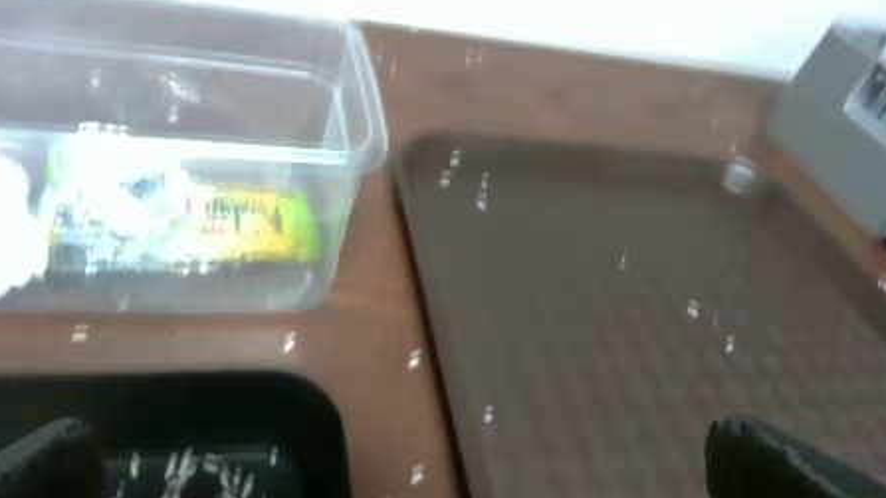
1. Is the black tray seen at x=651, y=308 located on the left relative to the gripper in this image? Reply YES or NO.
NO
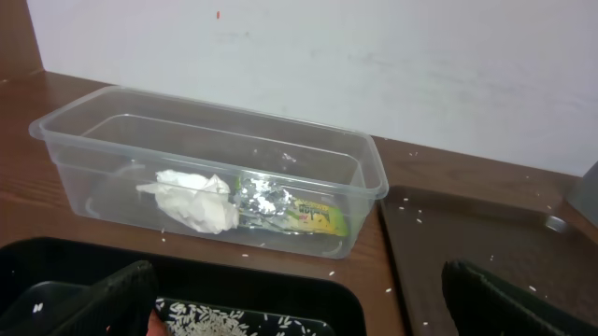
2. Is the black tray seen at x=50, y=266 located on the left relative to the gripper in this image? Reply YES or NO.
YES
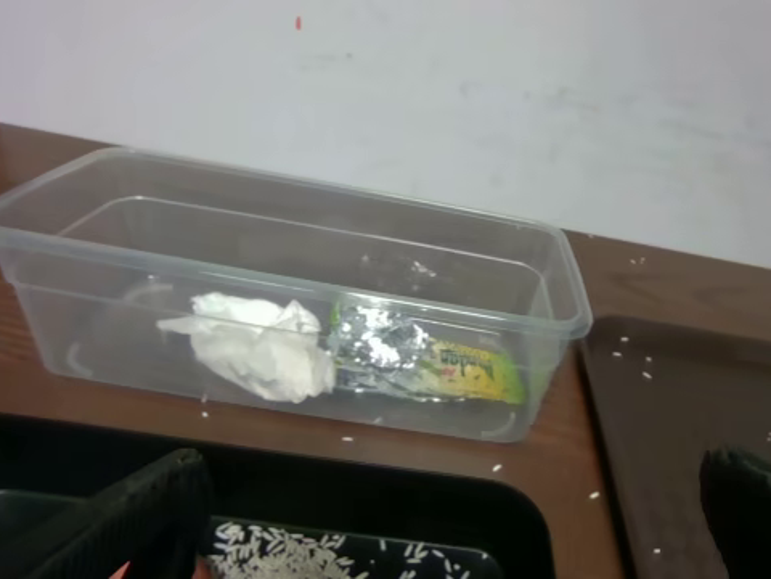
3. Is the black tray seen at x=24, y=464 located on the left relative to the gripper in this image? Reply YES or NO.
YES
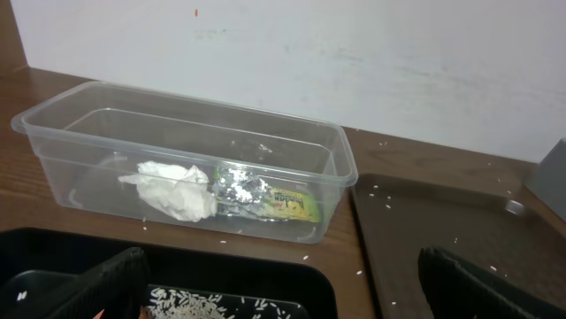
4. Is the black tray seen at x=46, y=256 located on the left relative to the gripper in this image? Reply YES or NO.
YES
